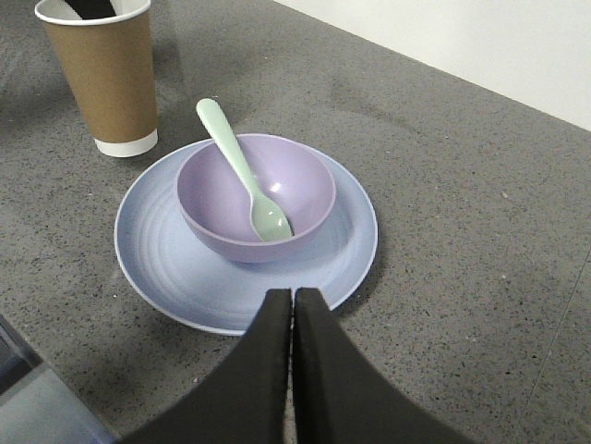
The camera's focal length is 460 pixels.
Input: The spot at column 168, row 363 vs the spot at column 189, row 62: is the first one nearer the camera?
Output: Yes
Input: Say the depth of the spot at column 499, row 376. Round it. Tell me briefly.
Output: Roughly 34 cm from the viewpoint.
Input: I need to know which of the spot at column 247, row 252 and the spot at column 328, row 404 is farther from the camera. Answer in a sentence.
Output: The spot at column 247, row 252 lies farther out.
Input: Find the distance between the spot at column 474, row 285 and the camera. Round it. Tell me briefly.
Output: 39 cm.
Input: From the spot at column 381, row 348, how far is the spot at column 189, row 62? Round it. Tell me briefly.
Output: About 45 cm, straight-line.
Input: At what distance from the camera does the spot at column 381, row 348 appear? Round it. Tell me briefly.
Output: Close to 34 cm.
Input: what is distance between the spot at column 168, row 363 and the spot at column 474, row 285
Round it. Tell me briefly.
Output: approx 25 cm
